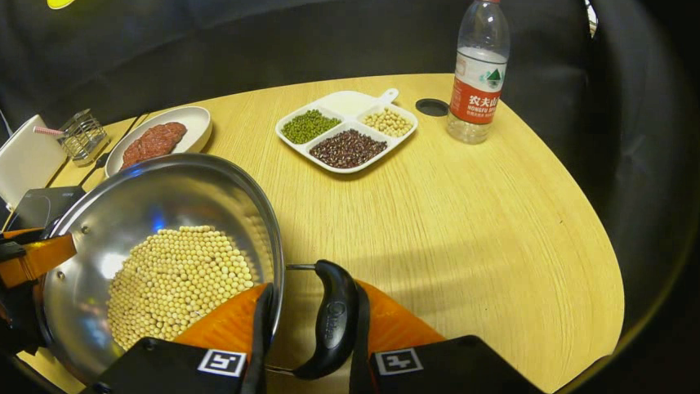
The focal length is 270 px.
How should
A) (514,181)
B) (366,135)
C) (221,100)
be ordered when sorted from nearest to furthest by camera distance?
(514,181) < (366,135) < (221,100)

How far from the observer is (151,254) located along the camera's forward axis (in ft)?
0.676

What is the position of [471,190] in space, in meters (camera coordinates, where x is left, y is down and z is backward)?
(-0.136, -0.006, -0.269)

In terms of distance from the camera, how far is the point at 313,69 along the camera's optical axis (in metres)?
0.480

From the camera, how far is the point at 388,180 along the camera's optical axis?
288 mm

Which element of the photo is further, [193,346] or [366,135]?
[366,135]

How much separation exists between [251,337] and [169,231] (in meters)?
0.203

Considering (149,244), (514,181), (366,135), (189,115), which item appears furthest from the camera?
(189,115)

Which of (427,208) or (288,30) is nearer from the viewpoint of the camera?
(427,208)

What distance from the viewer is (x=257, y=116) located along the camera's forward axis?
40.6cm

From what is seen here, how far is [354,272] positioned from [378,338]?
0.428 ft

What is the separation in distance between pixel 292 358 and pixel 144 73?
0.680 metres

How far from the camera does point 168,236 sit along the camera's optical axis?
220mm

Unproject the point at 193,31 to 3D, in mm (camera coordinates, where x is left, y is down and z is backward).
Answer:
(308, -383, -361)

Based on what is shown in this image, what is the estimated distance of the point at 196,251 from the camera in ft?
0.689

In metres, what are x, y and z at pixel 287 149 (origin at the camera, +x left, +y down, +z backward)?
(0.082, -0.071, -0.337)

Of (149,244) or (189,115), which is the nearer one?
(149,244)

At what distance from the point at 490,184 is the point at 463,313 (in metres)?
0.166

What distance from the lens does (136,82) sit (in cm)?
41.6

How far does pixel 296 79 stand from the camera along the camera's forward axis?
0.494 m

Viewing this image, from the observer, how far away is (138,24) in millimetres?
301

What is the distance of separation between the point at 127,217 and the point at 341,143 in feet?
0.903

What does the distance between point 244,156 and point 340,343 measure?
1.013ft
